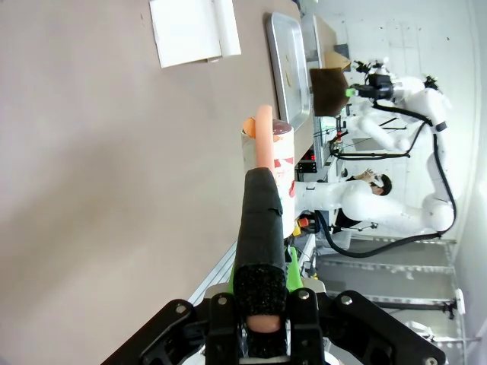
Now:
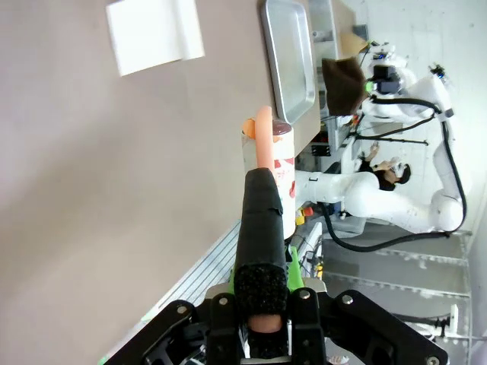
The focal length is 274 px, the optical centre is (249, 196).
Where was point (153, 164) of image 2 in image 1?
[185, 156]
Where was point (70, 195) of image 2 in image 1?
[111, 177]
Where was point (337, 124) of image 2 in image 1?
[322, 141]
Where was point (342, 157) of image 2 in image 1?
[328, 173]
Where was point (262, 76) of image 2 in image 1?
[268, 85]
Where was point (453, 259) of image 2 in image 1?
[440, 268]
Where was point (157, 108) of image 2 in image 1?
[189, 103]
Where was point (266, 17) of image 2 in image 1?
[272, 30]
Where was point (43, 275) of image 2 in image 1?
[78, 263]
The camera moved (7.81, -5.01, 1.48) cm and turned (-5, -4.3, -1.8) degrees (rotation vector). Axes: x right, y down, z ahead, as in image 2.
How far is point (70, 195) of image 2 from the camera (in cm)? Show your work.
Same point in image 1: (111, 177)
Lens distortion: too large to triangulate
Depth ≈ 27.9 cm
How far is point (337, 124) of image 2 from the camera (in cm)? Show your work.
Same point in image 1: (322, 141)
Lens distortion: too large to triangulate
Depth ≈ 205.9 cm
